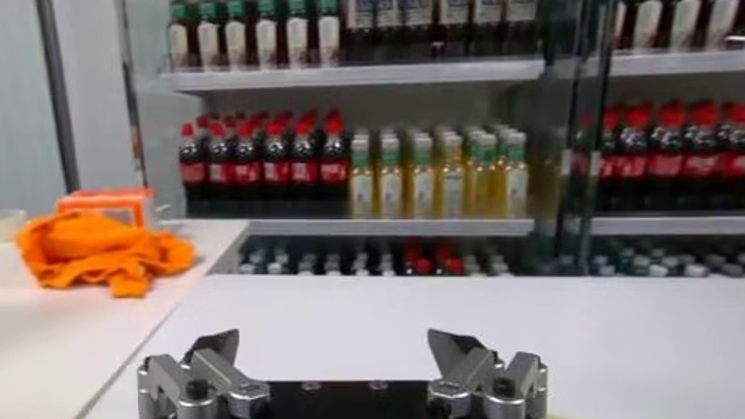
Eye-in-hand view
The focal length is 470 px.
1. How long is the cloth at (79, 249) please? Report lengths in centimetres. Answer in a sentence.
Lengthwise, the cloth at (79, 249) comes in at around 23.5cm.
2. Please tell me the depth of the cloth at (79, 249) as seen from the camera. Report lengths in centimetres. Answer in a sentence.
The depth of the cloth at (79, 249) is 66.4cm.
